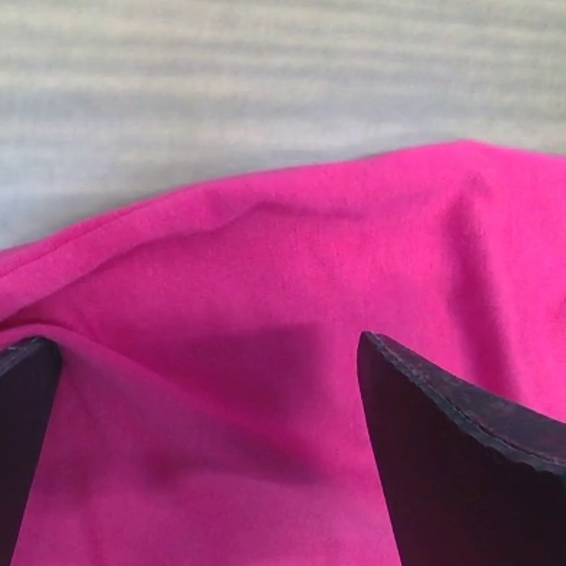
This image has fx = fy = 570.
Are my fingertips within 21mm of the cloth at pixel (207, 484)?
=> No
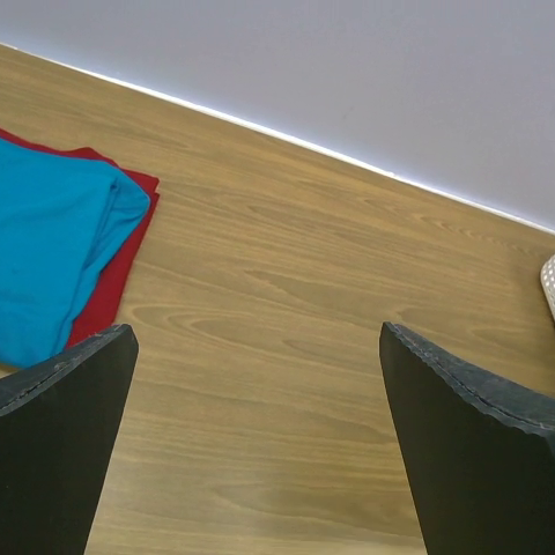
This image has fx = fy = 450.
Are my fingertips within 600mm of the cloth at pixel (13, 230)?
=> Yes
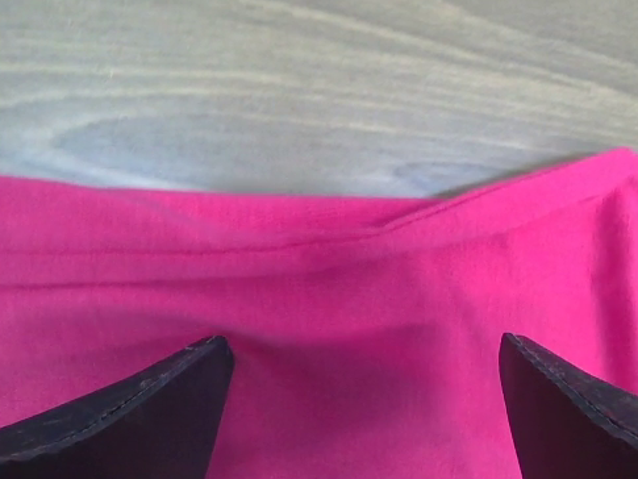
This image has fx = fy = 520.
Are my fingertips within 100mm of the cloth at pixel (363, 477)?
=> Yes
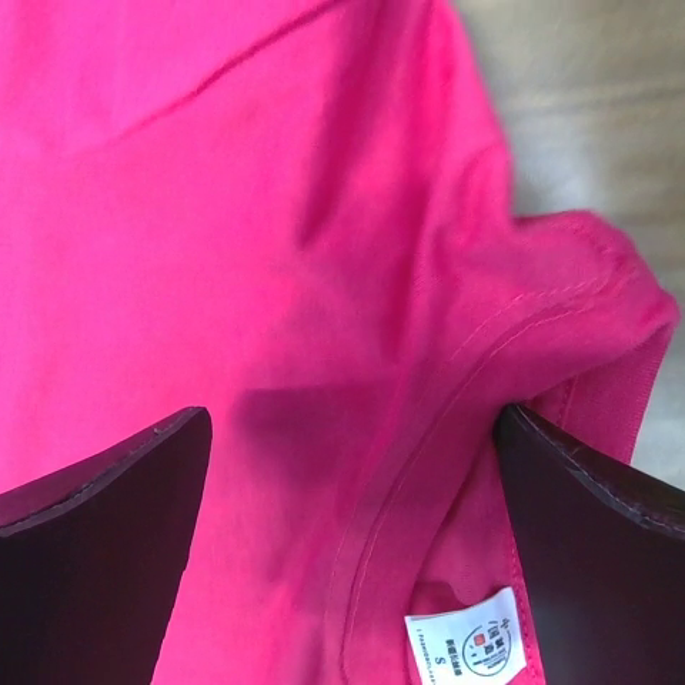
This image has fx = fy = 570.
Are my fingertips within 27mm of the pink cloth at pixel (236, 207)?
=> No
